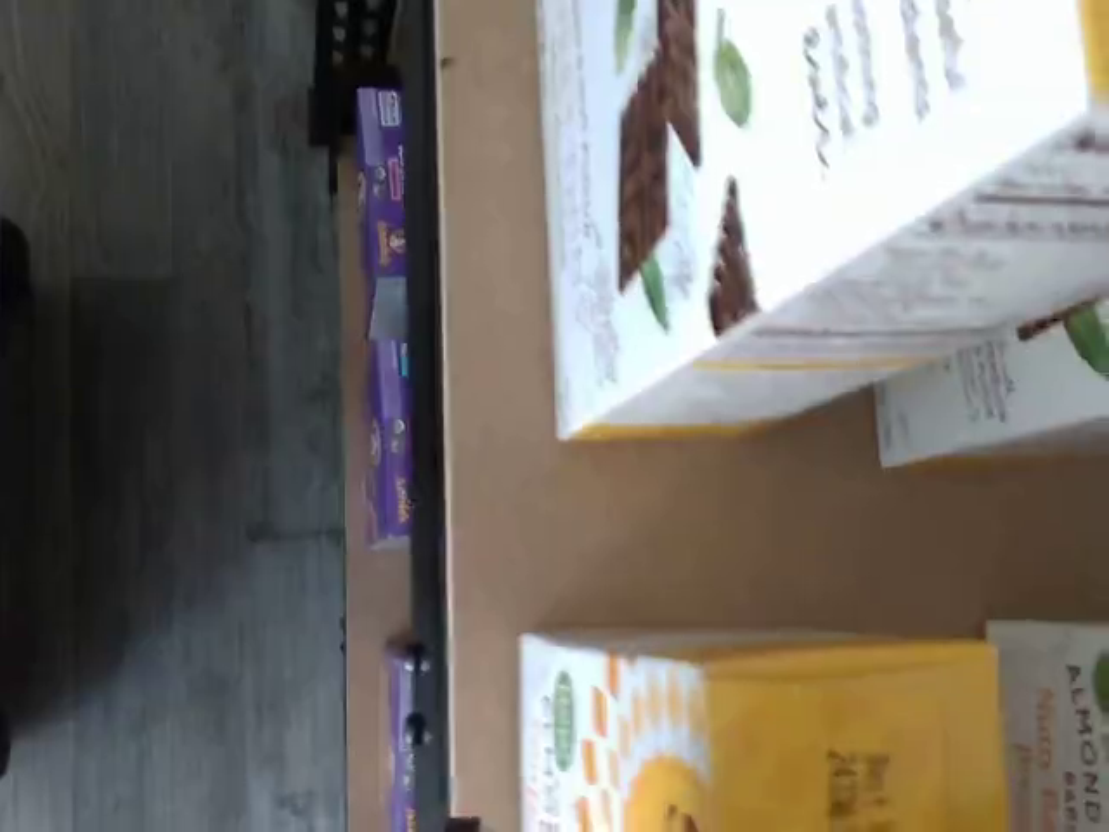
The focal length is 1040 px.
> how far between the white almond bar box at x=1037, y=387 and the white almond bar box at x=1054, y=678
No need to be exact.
9 cm
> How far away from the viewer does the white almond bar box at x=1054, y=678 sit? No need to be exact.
28 cm
